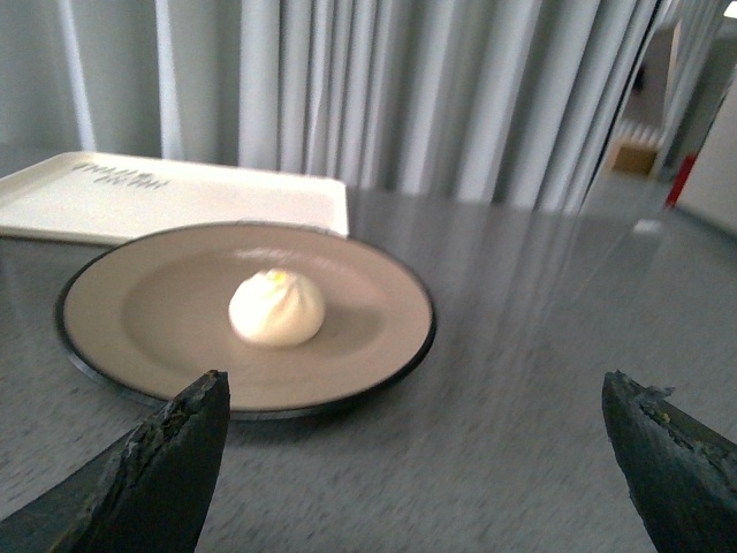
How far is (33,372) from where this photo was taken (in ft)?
0.874

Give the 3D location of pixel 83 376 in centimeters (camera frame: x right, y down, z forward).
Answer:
(-16.9, 5.6, 26.9)

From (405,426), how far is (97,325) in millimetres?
181

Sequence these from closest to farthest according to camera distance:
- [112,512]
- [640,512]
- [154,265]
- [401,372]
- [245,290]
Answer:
[112,512] < [640,512] < [401,372] < [245,290] < [154,265]

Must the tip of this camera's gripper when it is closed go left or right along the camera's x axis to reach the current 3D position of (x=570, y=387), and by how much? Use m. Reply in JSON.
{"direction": "right", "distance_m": 0.139}

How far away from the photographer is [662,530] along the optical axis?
0.081m

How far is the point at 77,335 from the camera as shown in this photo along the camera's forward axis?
0.745 feet

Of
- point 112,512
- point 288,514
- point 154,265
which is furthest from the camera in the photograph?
point 154,265

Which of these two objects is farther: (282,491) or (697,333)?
(697,333)

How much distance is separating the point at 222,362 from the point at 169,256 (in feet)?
0.346

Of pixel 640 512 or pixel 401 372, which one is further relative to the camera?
pixel 401 372

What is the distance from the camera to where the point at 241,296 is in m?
0.280

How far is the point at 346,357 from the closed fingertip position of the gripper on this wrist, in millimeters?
184

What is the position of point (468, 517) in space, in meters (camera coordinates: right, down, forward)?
(0.048, 0.115, 0.222)

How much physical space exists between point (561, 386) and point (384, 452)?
0.509ft

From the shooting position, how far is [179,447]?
78 millimetres

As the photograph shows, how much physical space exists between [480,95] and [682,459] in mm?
681

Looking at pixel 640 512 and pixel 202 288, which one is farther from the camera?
pixel 202 288

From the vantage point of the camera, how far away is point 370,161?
69.2 cm

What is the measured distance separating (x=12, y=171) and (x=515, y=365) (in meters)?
0.632

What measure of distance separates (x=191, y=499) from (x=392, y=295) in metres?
0.251

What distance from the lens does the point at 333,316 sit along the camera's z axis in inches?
12.90

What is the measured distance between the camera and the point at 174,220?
0.496 meters

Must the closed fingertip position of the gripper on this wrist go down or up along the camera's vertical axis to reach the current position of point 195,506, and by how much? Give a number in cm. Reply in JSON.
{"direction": "down", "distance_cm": 2.0}

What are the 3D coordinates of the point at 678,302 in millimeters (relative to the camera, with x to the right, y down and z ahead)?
(339, 22, 498)

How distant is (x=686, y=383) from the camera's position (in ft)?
1.177

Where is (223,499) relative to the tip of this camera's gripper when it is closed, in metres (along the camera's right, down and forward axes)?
(-0.075, 0.078, 0.111)
